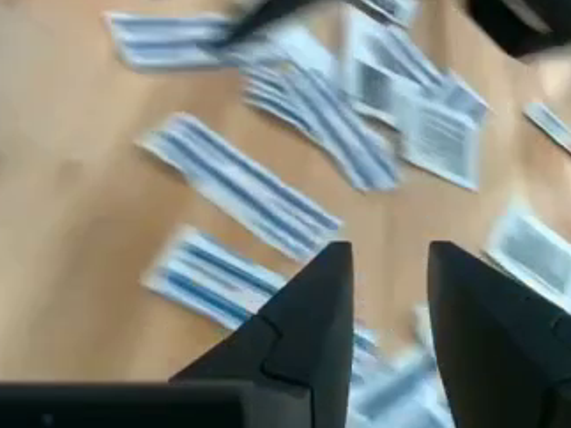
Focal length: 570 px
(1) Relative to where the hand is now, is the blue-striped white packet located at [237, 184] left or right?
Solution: For the blue-striped white packet located at [237, 184], it's left.
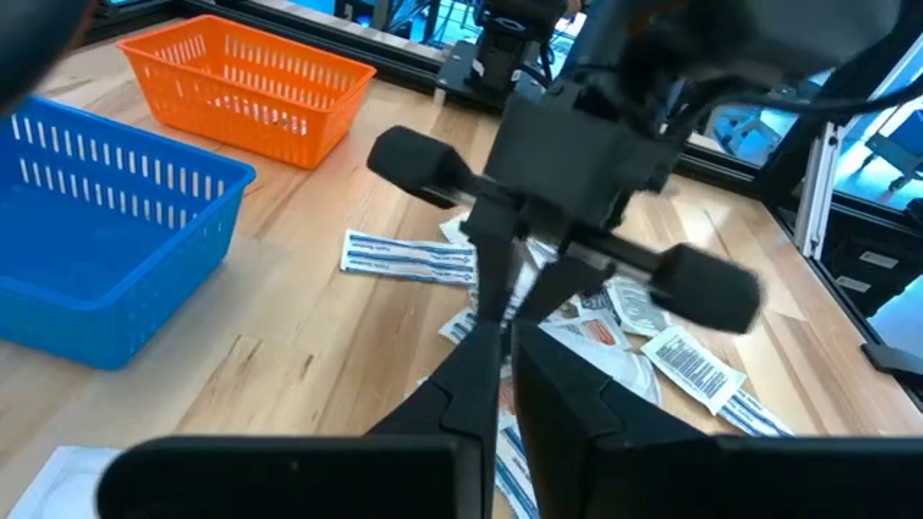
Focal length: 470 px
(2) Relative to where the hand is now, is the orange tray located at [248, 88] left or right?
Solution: For the orange tray located at [248, 88], it's left.
